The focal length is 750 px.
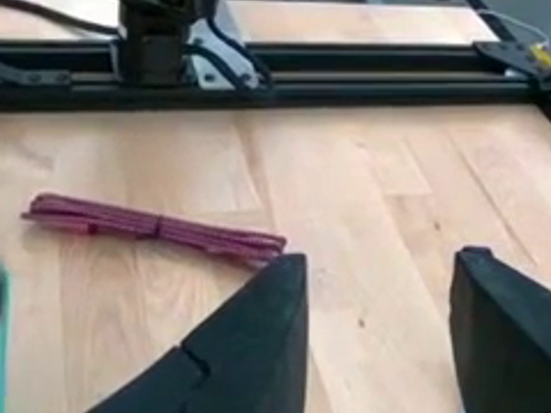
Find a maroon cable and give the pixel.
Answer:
[151, 227]

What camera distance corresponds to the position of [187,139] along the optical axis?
57.2cm

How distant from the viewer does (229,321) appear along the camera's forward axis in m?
0.08

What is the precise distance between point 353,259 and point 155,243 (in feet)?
0.44

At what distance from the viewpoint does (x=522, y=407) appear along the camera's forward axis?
0.259 feet

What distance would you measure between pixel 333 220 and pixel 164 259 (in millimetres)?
126

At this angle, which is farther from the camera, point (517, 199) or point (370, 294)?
point (517, 199)

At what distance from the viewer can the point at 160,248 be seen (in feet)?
1.60

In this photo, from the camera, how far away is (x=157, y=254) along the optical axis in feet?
1.59

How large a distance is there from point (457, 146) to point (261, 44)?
0.640 feet

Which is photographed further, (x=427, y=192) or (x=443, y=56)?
(x=443, y=56)

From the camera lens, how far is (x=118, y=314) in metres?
0.45

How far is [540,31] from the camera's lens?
2.66 meters

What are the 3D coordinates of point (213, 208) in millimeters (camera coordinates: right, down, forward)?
(-43, 1, 523)

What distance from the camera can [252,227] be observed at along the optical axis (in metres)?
0.52

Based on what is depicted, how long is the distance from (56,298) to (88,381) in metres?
0.06

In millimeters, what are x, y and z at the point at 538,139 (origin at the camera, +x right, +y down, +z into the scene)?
(235, -60, 653)

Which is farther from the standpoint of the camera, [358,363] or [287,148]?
[287,148]
